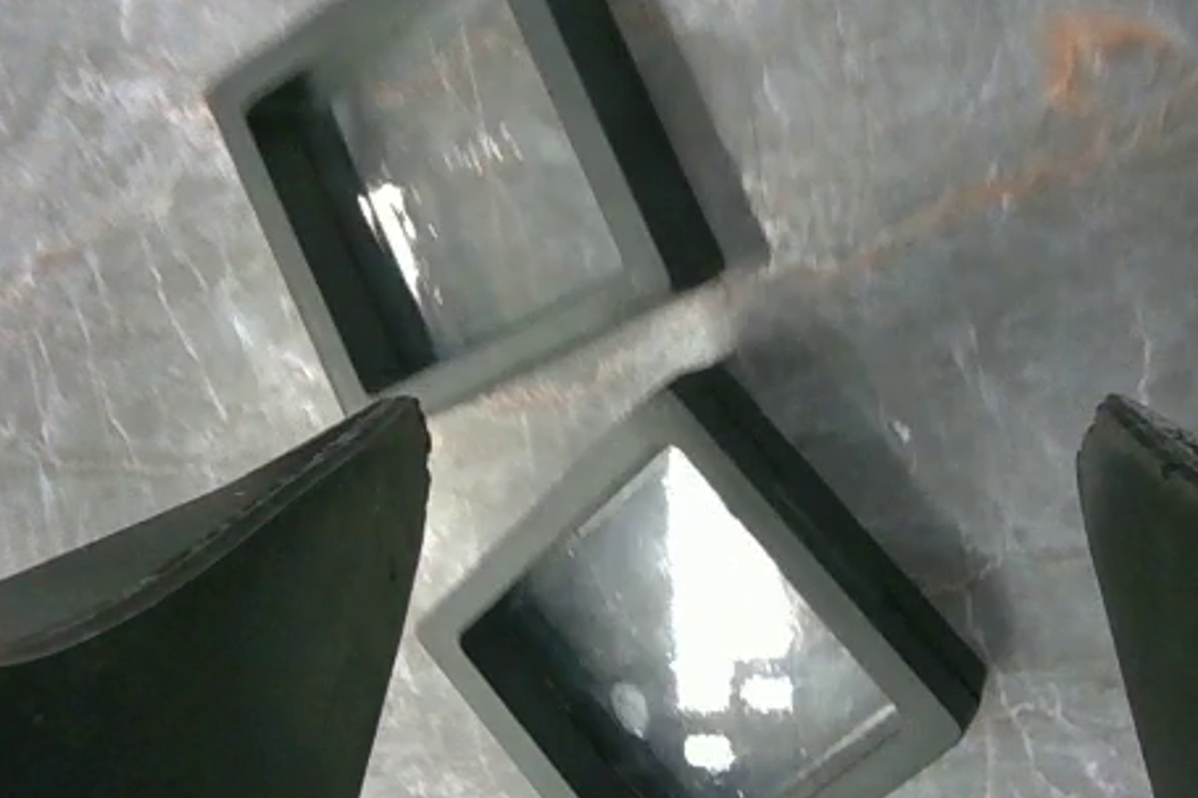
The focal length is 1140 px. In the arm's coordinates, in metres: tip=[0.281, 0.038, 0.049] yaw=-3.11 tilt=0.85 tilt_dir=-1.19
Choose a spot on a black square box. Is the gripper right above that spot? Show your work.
Black square box: pixel (438, 125)
Where the gripper would land: (837, 369)
Gap right in the picture: about -0.076 m
Gap up in the picture: about 0.040 m
Picture right, in the arm's axes = (cos(yaw), sin(yaw)) = (cos(-3.11), sin(-3.11)) = (-1.000, -0.032)
Picture up, in the arm's axes = (-sin(yaw), cos(yaw)) = (0.032, -1.000)
Move = gap right * picture right + gap up * picture up = -0.076 * (-1.000, -0.032) + 0.040 * (0.032, -1.000) = (0.077, -0.038) m
Goal = tip + move = (0.281, 0.038) + (0.077, -0.038) = (0.358, 0.000) m
Distance to move = sqrt(0.077^2 + (-0.038)^2) = 0.086 m
Lined up (within 0.02 m)? 0.086 >= 0.02, so no
